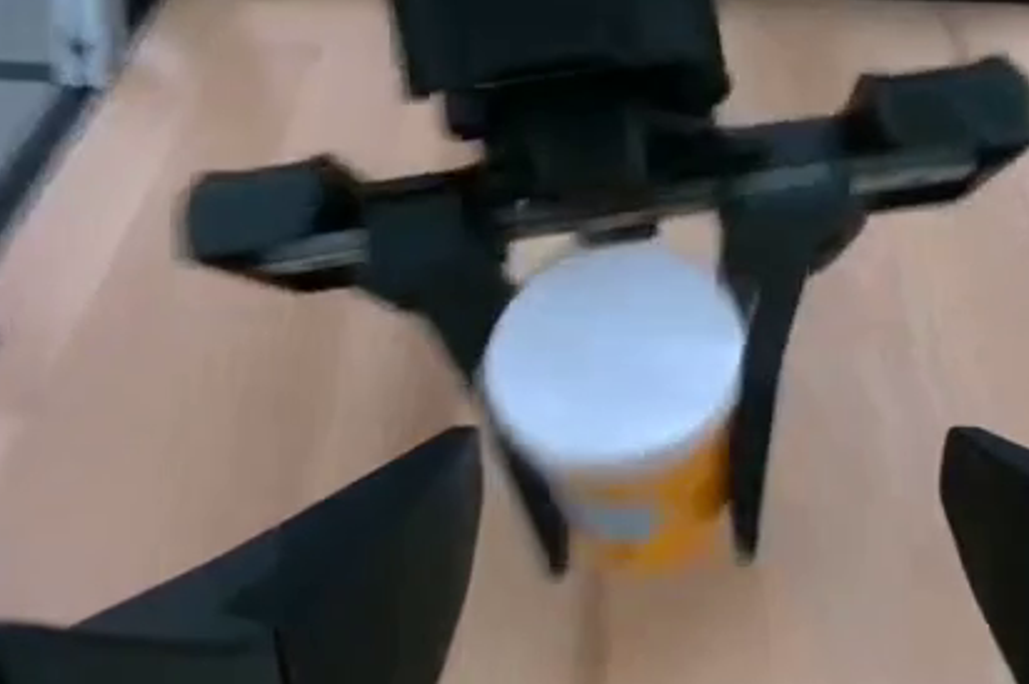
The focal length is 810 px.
What's the minimum gripper opening that fits around the white cap? Use cm.
Answer: 4.4 centimeters
What is the depth value of the white cap? Use cm.
Answer: 13.6 centimeters
